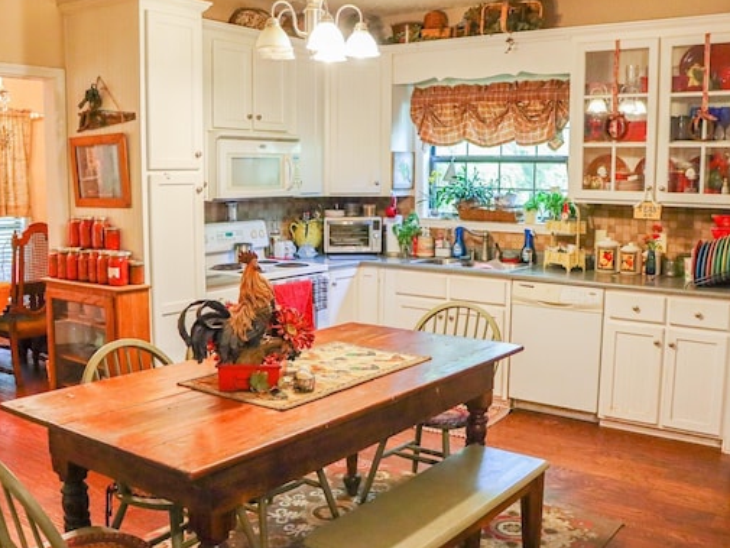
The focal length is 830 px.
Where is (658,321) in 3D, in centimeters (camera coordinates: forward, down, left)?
(440, 25, -155)

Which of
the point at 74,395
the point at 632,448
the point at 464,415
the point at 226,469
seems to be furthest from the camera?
the point at 632,448

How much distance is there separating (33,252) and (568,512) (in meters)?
3.85

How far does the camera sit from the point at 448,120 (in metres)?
5.66

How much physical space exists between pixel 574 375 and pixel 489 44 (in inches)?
83.3

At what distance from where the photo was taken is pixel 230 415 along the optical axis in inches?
93.0

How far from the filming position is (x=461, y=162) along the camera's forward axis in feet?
19.2

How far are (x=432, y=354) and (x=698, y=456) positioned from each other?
6.32 feet

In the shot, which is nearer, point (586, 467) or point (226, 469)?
point (226, 469)

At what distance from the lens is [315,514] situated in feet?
11.3

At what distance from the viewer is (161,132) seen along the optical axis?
14.5ft

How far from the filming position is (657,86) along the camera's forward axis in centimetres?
464

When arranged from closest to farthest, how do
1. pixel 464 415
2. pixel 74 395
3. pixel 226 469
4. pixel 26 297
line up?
pixel 226 469, pixel 74 395, pixel 464 415, pixel 26 297

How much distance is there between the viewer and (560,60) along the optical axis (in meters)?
4.98

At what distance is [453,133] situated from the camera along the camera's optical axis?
18.6ft

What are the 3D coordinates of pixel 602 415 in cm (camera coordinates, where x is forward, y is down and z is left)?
(465, 79, -132)

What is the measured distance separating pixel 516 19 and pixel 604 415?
2.43m

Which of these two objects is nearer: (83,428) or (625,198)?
(83,428)

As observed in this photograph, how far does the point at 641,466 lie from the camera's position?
4.09 m

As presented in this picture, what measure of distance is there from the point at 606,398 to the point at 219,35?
3.04 m

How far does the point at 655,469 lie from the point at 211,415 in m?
2.57

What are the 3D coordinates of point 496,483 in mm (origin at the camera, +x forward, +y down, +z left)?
(2737, 690, -433)

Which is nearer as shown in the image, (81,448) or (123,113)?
(81,448)
